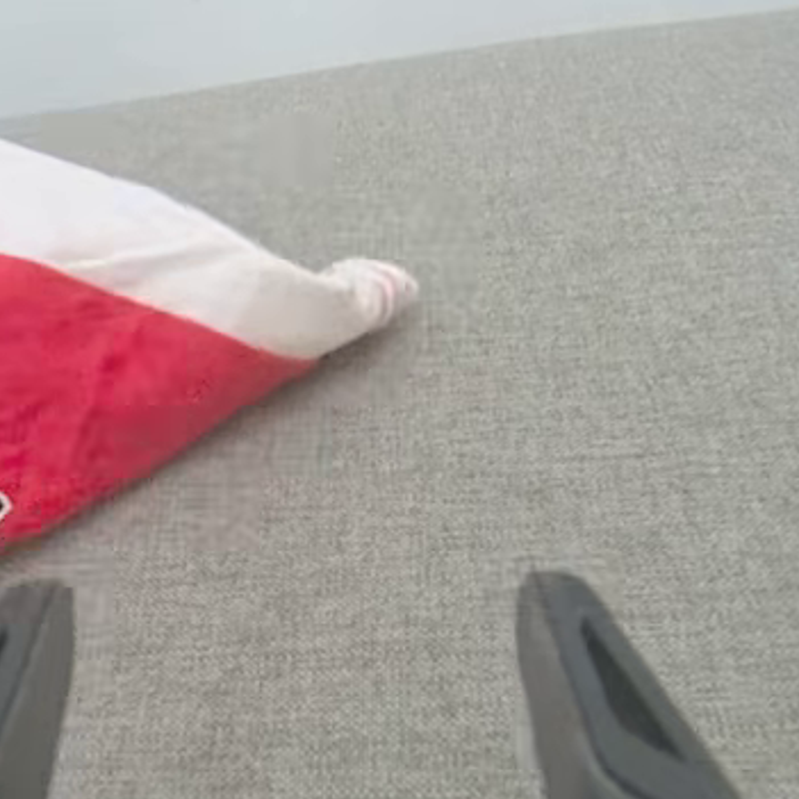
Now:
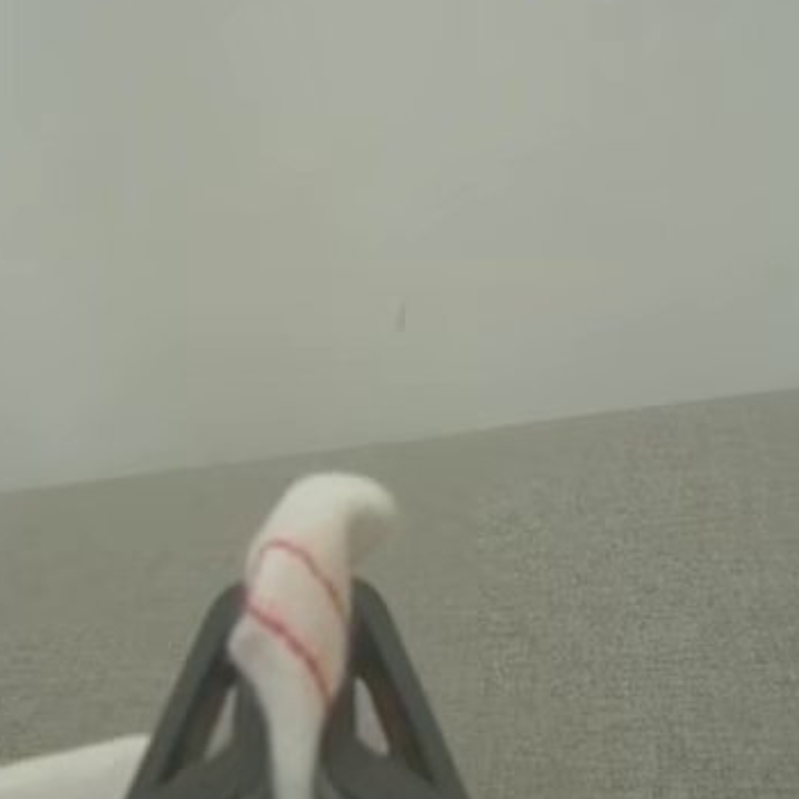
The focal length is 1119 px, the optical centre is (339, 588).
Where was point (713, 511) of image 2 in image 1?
[473, 114]
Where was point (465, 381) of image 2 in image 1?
[266, 46]
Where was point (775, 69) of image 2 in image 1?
out of view
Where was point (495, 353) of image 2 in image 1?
[297, 14]
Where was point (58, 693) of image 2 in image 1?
out of view
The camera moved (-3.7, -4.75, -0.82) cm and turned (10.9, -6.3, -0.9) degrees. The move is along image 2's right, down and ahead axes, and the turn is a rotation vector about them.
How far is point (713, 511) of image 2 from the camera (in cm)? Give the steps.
Match in image 1: (473, 114)
Lens distortion: small
Corrected for the turn = (473, 114) rotated by (-10.9, 6.3, 0.9) degrees = (594, 346)
Disparity in y = 346 - 511 = -165 px
Pixels from centre = 346 - 588 = -242 px
Depth = (focal length * move down - pixels from centre * move ahead) / disparity = (1119 * (-4.75) - (-242) * (-0.82)) / (-165) = (-5315.25 - 198.44) / (-165) = -5513.69 / (-165) = 33.4 cm
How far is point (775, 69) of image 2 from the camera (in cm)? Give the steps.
Match in image 1: out of view, so can't triangulate
Depth by eye: about 50.0 cm
